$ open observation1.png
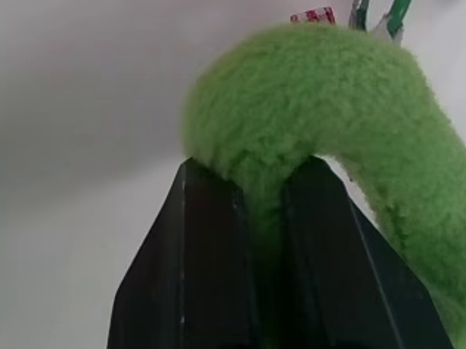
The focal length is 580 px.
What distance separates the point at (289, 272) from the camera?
7.2 centimeters.
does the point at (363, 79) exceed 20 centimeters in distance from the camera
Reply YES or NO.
NO.
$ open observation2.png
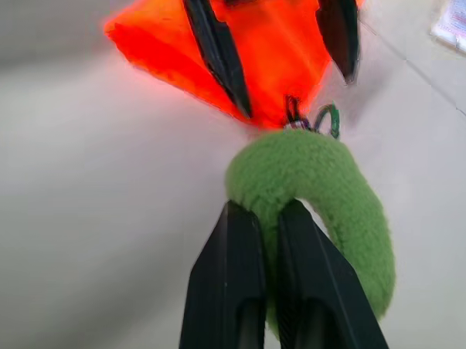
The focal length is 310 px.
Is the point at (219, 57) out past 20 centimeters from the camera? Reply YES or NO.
NO.
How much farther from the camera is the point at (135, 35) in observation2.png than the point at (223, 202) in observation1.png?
11.5 centimeters.
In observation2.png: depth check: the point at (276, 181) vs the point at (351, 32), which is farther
The point at (351, 32).
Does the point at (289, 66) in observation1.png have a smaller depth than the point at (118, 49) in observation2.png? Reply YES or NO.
YES.
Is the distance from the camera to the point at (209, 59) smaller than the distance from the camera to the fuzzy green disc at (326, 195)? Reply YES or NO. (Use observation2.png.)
NO.
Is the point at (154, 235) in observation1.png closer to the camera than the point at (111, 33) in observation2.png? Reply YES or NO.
YES.
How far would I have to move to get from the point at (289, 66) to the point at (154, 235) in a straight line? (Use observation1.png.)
3.0 centimeters.
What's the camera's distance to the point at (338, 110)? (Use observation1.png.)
8.2 centimeters.
